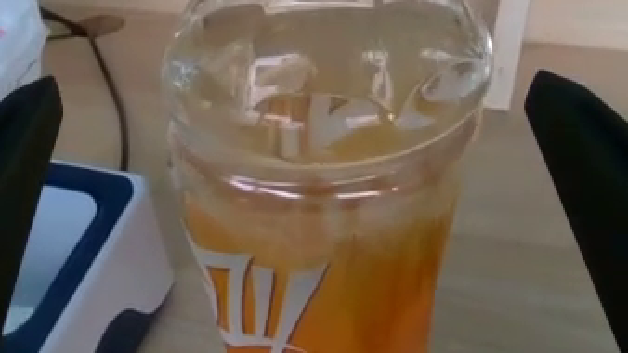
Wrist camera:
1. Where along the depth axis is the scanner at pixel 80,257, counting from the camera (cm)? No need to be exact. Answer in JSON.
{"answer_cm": 21}
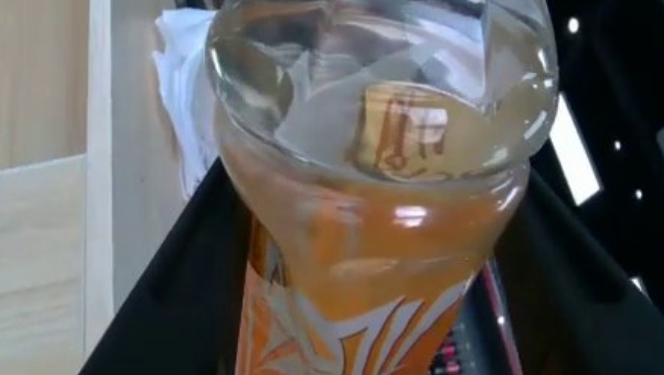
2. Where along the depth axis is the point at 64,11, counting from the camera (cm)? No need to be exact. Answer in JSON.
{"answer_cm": 115}
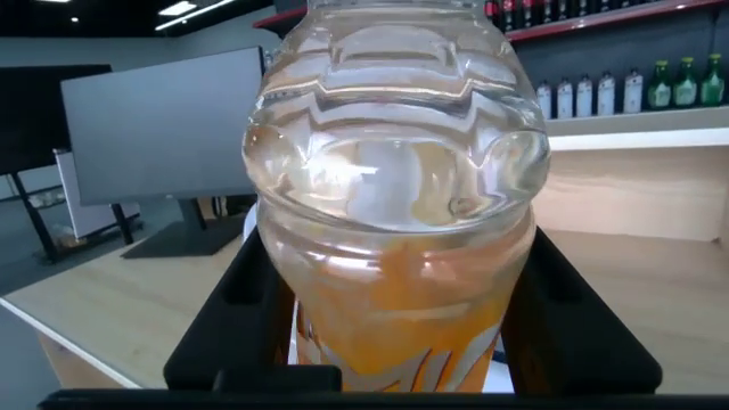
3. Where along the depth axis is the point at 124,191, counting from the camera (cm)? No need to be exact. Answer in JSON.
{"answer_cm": 91}
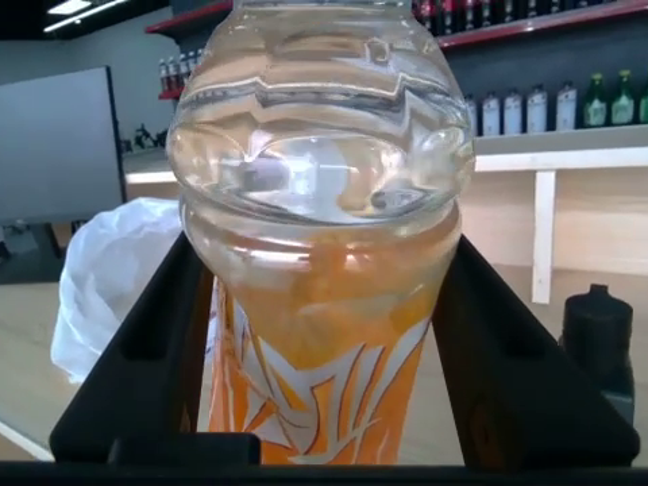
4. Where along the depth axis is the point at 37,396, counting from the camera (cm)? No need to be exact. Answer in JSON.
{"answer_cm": 47}
